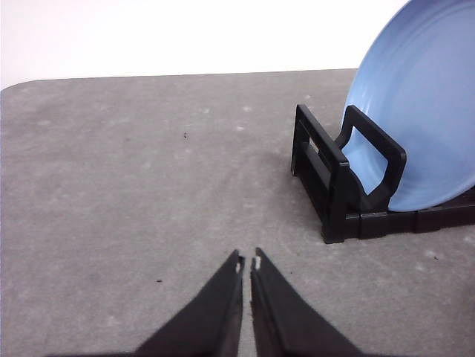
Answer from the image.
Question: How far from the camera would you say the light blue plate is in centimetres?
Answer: 32.1

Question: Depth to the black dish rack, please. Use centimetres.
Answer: 26.9

